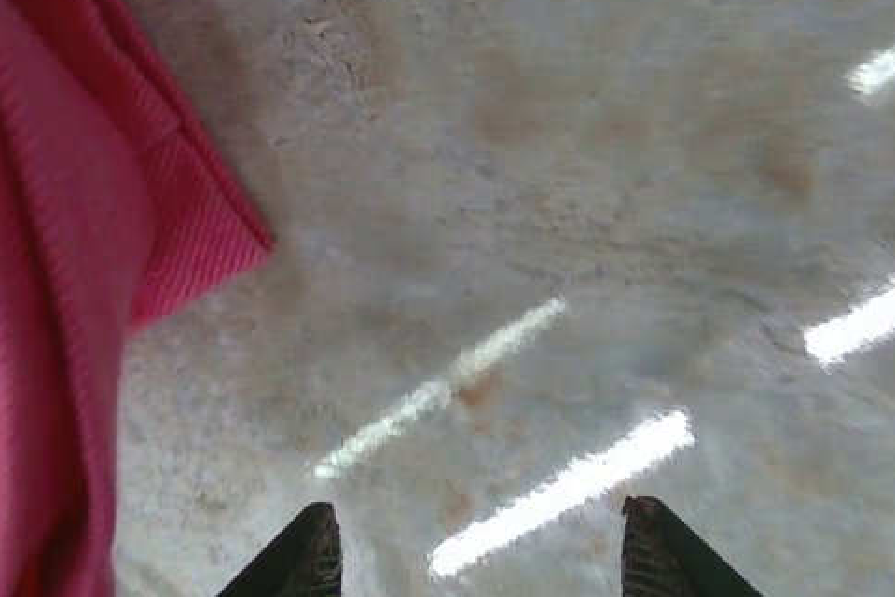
To get my fingers lined up with the fabric seen at (53, 204), which way and how far do I move sideways? No need to be exact. Reply in plain English. 4 centimetres to the left, more or less.
From the camera, how far is the fabric seen at (53, 204)? No need to be exact. Reply in plain English. Estimated at 8 centimetres.
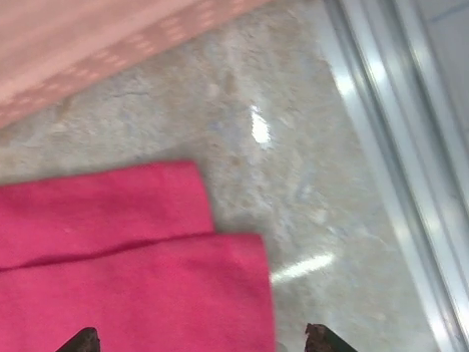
From the camera, how far is the fabric seen at (176, 305)? No need to be exact. Reply in plain English. Estimated at 23 centimetres.
